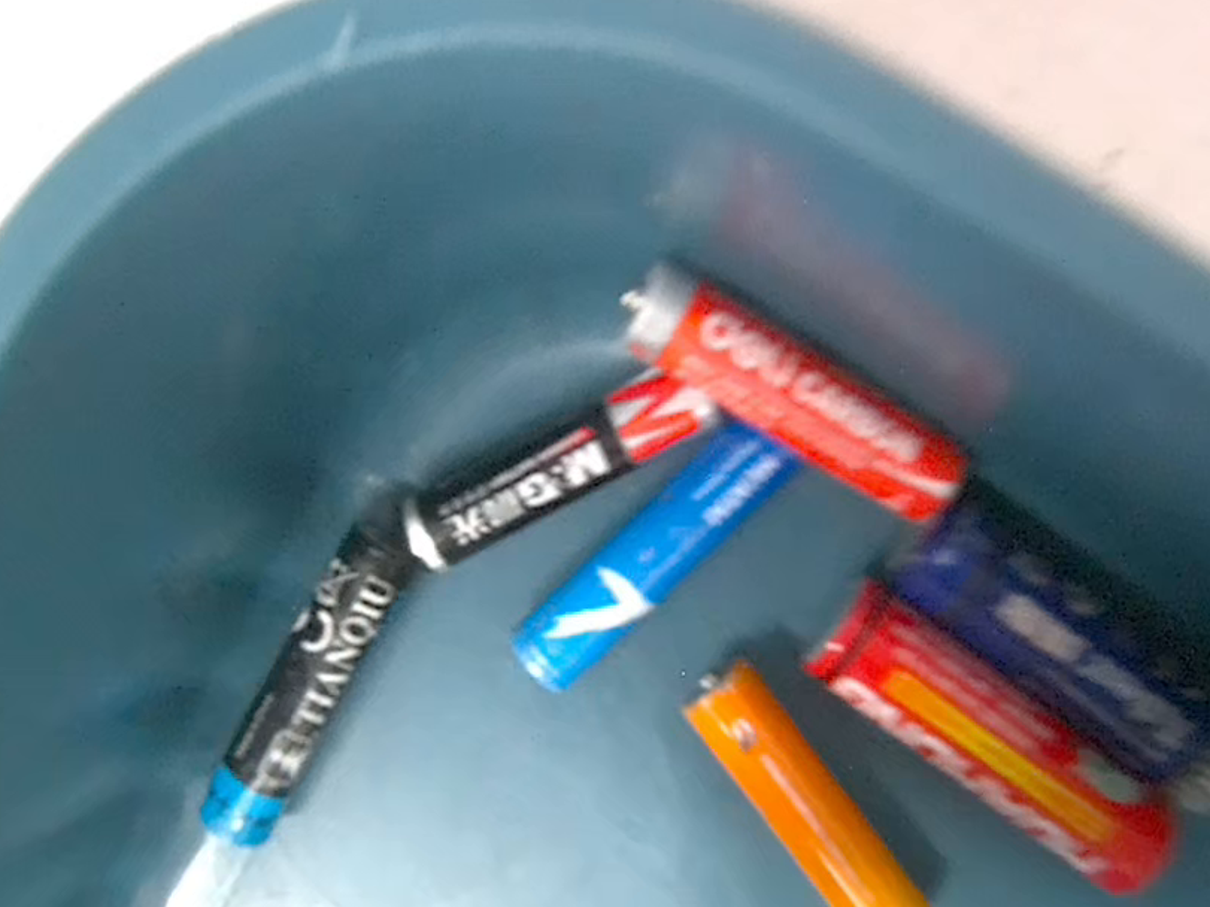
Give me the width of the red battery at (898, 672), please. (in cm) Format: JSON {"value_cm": 1.3}
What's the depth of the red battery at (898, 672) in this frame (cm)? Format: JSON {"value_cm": 12.2}
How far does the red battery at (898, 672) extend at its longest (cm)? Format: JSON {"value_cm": 4.8}
